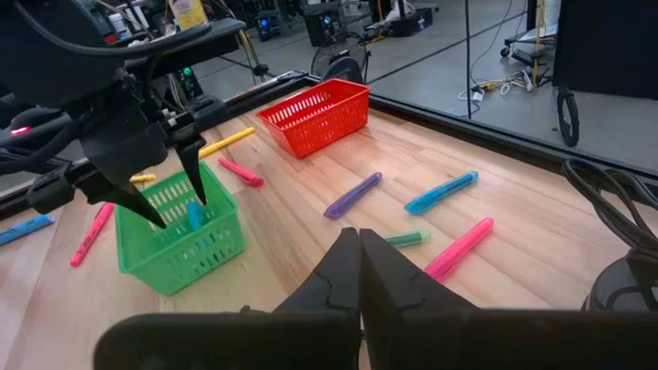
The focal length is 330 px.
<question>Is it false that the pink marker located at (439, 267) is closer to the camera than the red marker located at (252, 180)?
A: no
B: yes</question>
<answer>A</answer>
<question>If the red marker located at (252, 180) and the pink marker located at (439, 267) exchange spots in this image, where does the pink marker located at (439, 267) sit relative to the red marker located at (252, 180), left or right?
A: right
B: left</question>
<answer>B</answer>
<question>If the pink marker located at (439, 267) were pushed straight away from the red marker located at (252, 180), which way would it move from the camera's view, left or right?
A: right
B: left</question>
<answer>A</answer>
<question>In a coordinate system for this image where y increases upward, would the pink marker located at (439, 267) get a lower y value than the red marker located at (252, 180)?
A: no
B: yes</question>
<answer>B</answer>
